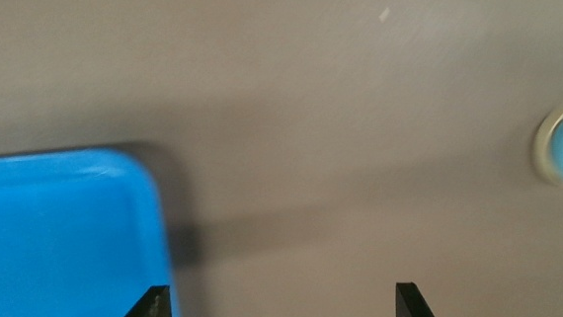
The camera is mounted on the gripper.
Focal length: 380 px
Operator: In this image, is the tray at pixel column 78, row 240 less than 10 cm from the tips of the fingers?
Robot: no
